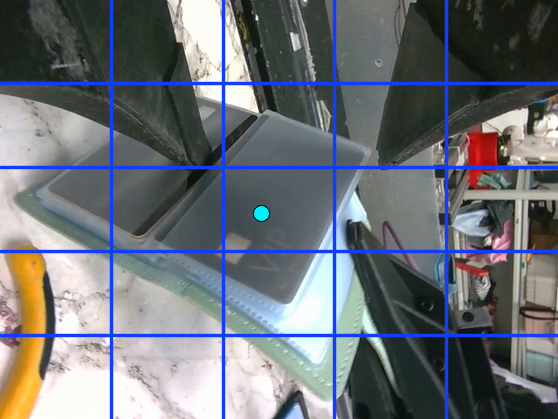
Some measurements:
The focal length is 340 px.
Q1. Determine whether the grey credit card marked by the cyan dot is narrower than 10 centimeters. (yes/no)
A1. Yes

